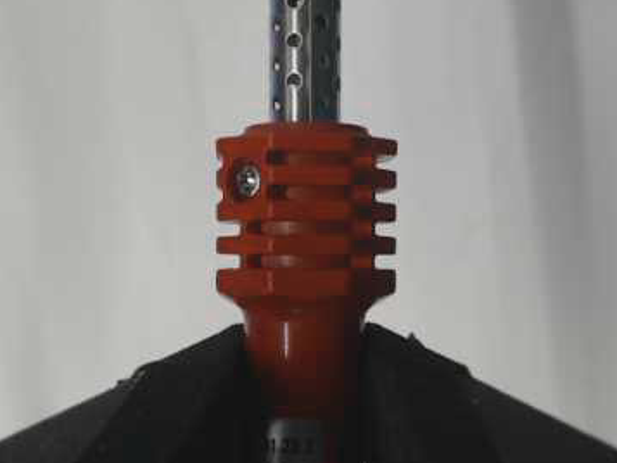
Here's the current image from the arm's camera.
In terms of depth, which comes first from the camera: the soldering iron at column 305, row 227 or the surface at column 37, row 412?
soldering iron at column 305, row 227

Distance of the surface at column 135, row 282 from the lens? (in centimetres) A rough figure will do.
24

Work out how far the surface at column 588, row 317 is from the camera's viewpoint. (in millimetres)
257

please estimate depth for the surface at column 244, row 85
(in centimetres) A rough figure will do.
24

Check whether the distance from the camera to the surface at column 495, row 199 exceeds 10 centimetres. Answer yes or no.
Yes.

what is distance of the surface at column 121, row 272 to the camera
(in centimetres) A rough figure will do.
24

